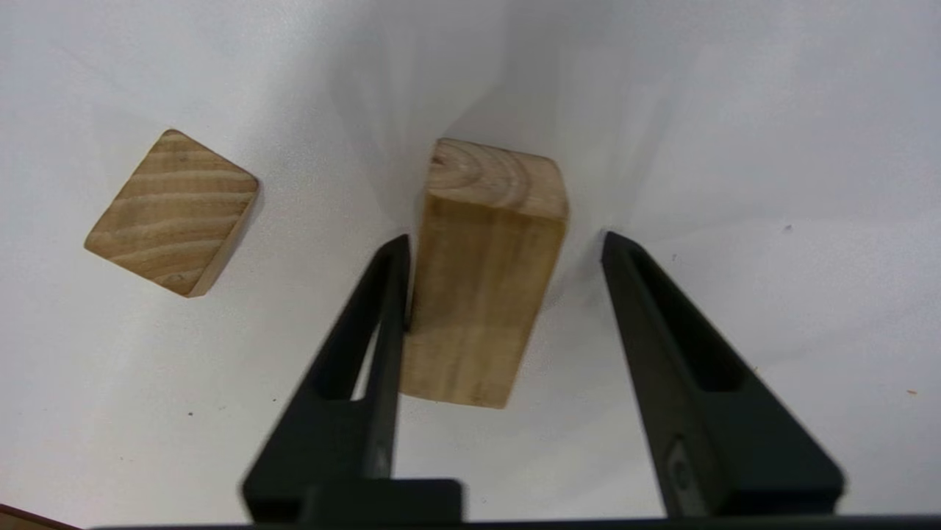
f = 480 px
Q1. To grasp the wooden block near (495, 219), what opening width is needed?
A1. 3.1 centimetres

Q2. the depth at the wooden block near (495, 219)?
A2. 10.4 centimetres

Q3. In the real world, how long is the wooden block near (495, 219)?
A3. 7.1 centimetres

